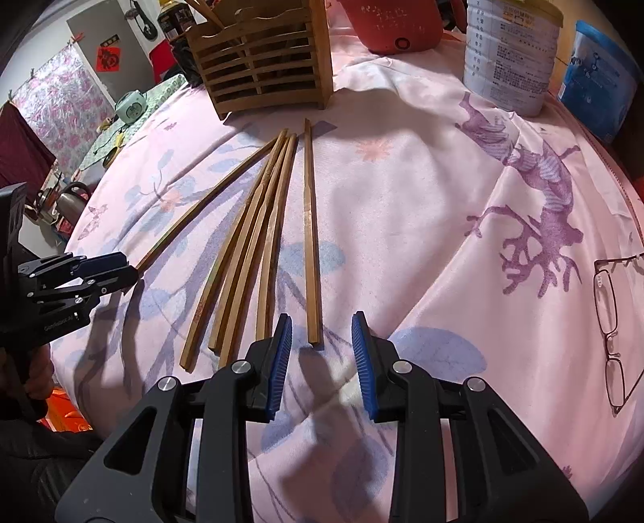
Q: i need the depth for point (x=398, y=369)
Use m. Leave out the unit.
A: 0.076
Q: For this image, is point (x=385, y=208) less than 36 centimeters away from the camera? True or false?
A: true
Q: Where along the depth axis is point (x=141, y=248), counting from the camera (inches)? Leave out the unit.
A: 7.7
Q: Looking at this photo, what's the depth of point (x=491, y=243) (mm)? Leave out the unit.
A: 136
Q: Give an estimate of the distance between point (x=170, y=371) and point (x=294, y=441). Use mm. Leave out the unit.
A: 98
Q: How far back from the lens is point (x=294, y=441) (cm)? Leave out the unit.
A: 10.5
